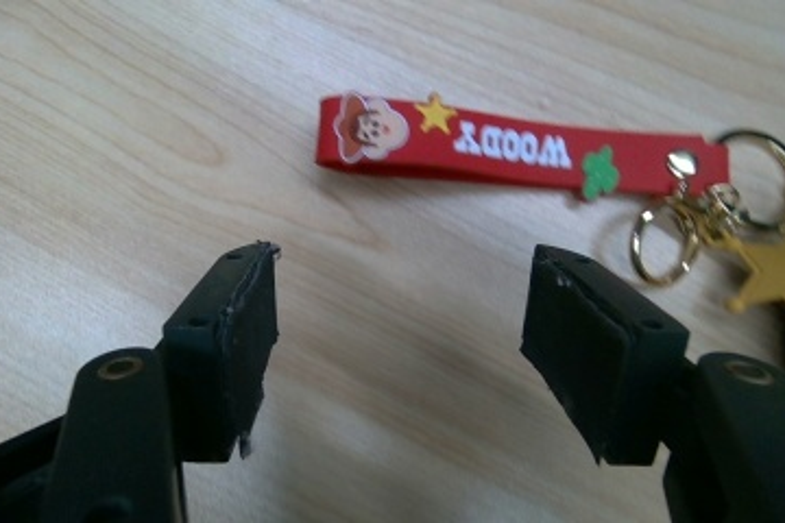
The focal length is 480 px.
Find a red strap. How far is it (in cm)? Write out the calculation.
Pixel: (404, 138)
Edge pixels: (321, 125), (726, 168)
Apparent size = √((726 − 321)² + (168 − 125)²) = 407 px
Real size ≈ 10.7 cm
Depth = focal length × real size / apparent size = 480 × 10.7 / 407 = 12.6 cm
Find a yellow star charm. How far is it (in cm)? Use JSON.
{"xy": [437, 114], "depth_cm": 11.7}
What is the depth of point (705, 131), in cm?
13.2
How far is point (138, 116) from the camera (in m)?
0.13
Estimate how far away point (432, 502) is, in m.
0.12
